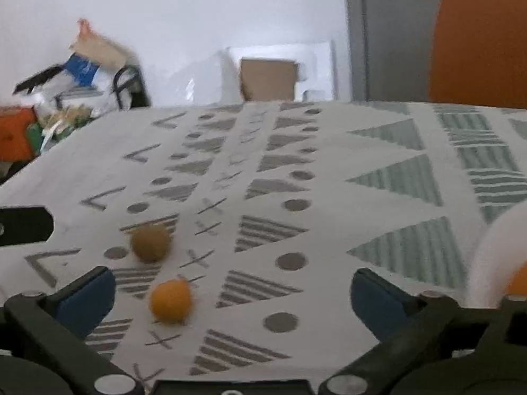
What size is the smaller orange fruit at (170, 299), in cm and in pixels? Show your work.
Real size ≈ 2.4 cm
Opposite edges: (167, 281), (174, 323)
Apparent size = √((174 − 167)² + (323 − 281)²) = 43 px
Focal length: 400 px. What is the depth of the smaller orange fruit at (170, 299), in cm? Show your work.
Distance from the camera = focal length × real size ÷ apparent size = 400 × 2.4 ÷ 43 = 22.3 cm
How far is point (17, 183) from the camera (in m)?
0.407
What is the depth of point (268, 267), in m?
0.243
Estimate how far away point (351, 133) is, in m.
0.372
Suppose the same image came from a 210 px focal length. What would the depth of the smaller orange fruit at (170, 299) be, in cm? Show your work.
Distance from the camera = focal length × real size ÷ apparent size = 210 × 2.4 ÷ 43 = 11.7 cm
